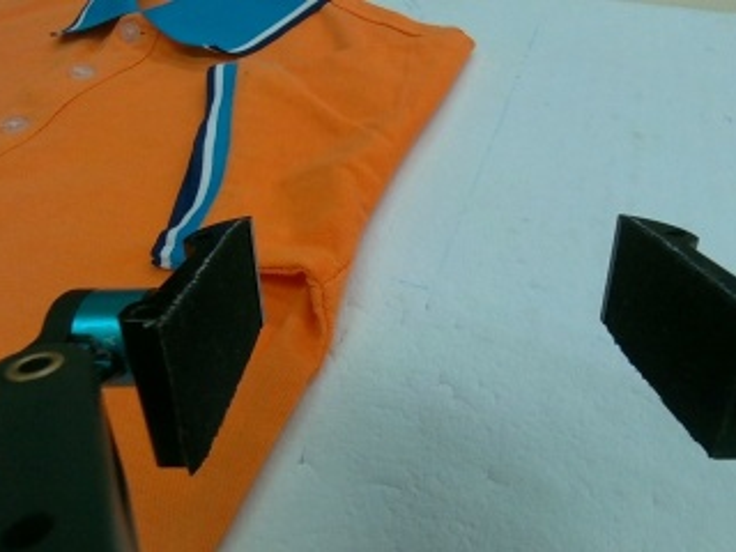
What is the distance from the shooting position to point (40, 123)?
259mm

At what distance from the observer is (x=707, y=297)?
0.076 m

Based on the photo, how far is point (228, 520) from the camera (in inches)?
5.28

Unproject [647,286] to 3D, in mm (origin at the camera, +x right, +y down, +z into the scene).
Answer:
(53, 2, 92)

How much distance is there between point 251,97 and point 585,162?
15.8cm

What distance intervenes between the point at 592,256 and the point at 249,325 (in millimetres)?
130

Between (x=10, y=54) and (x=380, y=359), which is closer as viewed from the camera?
(x=380, y=359)

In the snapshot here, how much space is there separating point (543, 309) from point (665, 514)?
0.222 ft

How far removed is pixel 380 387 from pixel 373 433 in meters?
0.015

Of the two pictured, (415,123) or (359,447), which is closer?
(359,447)

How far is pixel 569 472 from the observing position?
0.133 metres

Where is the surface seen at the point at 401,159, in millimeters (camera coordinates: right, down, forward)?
(15, -52, 223)

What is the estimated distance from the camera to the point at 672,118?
0.225 meters

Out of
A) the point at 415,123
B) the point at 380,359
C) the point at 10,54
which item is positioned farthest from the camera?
the point at 10,54

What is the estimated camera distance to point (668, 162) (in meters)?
0.207

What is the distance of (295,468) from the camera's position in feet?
0.467

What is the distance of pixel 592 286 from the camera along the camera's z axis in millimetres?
170

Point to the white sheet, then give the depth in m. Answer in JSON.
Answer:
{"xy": [550, 286], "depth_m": 0.172}
